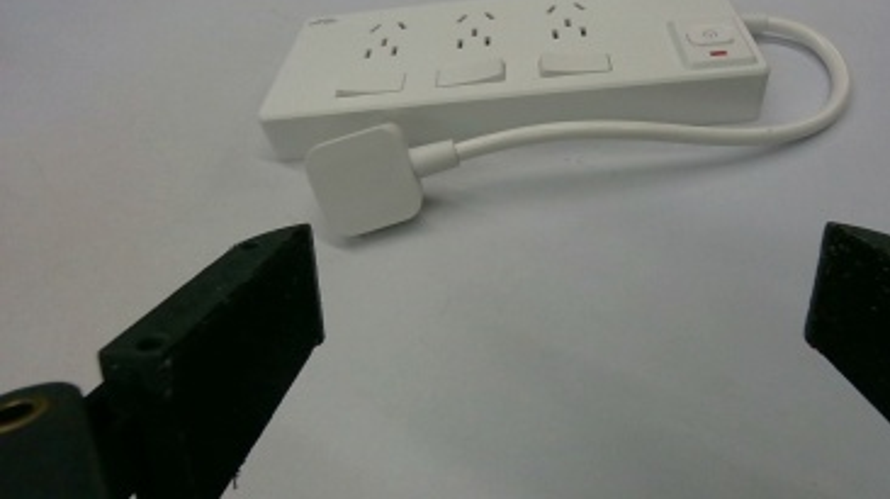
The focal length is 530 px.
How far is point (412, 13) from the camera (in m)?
0.269
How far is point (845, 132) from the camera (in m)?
0.212
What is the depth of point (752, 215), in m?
0.189
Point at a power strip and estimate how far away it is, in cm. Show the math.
Position in the image: (638, 52)
Edges: (273, 87), (755, 46)
Apparent span = √((755 − 273)² + (87 − 46)²) = 484 px
Physical span ≈ 20.9 cm
Distance from the camera = focal length × physical span ÷ apparent span = 530 × 20.9 ÷ 484 = 22.9 cm
